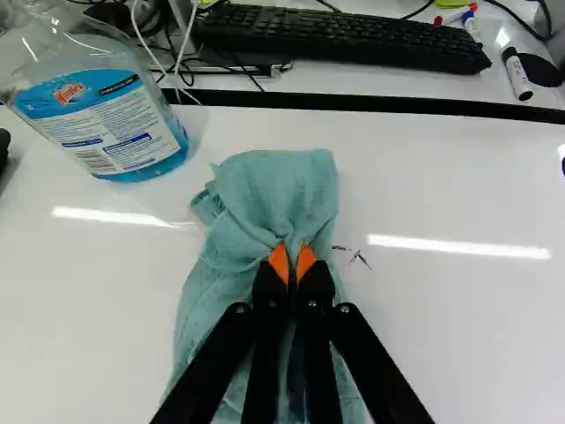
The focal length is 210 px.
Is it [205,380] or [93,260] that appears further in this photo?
[93,260]

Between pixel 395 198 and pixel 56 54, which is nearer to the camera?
pixel 56 54

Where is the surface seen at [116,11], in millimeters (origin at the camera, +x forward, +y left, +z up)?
(341, 295, 353)

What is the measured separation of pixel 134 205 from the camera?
0.772 feet

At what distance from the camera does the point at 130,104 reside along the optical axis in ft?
0.59

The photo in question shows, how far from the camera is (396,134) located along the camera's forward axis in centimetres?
27.8

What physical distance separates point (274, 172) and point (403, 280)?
0.16m

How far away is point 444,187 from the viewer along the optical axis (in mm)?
246

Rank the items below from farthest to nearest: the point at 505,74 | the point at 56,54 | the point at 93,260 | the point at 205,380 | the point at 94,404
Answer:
the point at 505,74 > the point at 93,260 > the point at 94,404 > the point at 56,54 > the point at 205,380

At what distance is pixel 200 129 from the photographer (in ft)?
0.93

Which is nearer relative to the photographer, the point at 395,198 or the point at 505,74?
the point at 395,198

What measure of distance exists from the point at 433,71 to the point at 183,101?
1.279 ft

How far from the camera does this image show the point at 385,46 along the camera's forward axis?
0.31 metres

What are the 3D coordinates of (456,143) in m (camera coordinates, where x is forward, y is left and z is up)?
(0.273, -0.217, 0.099)

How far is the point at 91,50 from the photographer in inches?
5.84

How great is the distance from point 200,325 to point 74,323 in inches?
5.00

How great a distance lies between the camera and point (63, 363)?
0.17 metres

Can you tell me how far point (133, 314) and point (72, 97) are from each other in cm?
18.3

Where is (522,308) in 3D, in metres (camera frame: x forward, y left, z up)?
(0.191, -0.217, -0.084)

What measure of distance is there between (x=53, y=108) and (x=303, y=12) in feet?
1.28

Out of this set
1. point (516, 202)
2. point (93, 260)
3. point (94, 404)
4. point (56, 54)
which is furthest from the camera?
point (516, 202)

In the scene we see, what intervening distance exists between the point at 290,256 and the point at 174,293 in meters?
0.12

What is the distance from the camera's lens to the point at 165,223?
226mm
